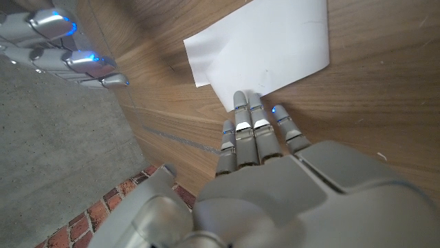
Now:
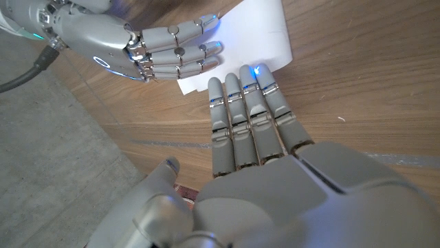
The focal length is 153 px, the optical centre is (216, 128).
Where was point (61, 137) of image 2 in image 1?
[83, 107]
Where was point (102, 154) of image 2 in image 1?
[115, 133]
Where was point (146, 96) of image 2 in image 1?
[162, 83]
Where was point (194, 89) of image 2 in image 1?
[207, 83]
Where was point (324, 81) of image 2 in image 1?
[367, 100]
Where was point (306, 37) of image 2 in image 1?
[352, 36]
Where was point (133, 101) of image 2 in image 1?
[149, 87]
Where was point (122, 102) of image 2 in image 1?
[141, 86]
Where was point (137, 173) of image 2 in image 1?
[143, 161]
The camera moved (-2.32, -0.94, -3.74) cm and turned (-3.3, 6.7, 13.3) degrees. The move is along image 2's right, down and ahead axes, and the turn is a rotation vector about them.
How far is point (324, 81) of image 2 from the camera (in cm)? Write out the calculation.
In image 1: (367, 100)
Lens distortion: small, but non-square pixels can throw off triangulation
Estimated depth: about 20.2 cm
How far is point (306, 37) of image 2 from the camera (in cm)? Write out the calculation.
In image 1: (352, 36)
Lens distortion: small, but non-square pixels can throw off triangulation
Estimated depth: about 18.4 cm
